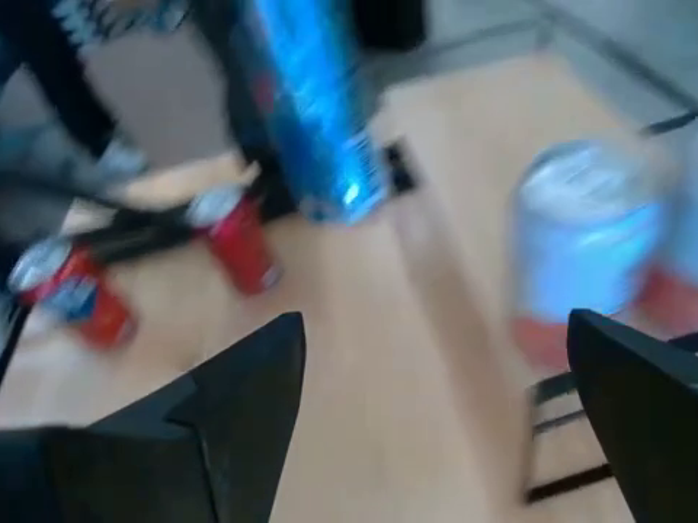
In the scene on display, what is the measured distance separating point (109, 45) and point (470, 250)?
5.753 feet

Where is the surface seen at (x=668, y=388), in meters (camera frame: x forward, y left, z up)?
(0.070, -0.050, -0.020)

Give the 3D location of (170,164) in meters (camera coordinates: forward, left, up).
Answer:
(2.006, 0.723, 0.396)

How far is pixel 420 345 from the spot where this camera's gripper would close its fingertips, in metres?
0.370

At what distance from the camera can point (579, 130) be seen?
41.1 cm

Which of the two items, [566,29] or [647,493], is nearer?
[647,493]

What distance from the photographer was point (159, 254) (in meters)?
0.653

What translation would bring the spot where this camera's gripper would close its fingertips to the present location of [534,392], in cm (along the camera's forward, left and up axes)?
(12.6, -7.4, -4.9)

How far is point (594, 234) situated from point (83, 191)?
575mm

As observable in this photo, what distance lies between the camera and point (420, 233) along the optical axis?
574mm

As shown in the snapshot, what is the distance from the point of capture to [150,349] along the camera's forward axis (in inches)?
21.43

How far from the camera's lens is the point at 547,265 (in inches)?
8.03

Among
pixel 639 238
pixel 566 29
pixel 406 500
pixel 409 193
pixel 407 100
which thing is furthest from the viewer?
pixel 566 29

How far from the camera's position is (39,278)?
47.2 centimetres

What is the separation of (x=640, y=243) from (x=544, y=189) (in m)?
0.047

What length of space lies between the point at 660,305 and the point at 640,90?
234.6cm

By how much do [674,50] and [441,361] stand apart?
2700 millimetres

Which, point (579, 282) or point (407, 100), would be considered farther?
point (407, 100)

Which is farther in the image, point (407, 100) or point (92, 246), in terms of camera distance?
point (92, 246)

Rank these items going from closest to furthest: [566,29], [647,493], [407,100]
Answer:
[647,493] < [407,100] < [566,29]

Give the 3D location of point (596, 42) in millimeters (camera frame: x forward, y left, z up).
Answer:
(2484, -1367, 1209)

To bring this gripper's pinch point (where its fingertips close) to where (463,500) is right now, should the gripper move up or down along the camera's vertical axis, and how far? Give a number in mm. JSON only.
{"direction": "down", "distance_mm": 170}

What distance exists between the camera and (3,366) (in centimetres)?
57.6

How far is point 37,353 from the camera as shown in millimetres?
580

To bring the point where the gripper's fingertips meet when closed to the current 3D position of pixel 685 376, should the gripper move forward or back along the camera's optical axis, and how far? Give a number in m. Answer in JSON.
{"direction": "back", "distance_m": 0.038}

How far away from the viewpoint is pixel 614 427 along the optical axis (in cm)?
8.5

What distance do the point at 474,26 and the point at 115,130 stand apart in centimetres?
213.8
